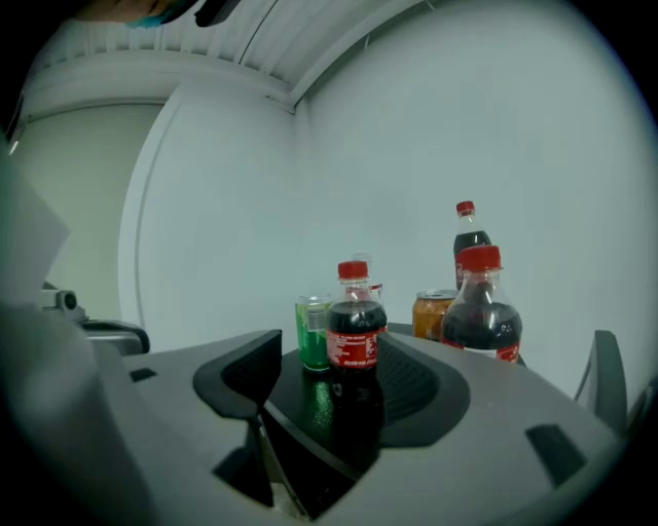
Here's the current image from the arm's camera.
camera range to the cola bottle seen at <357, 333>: 0.13 m
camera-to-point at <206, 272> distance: 0.66 m
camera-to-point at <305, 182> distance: 1.02 m
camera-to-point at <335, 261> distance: 0.88 m
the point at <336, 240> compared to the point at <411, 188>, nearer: the point at <411, 188>
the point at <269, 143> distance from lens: 0.96 m
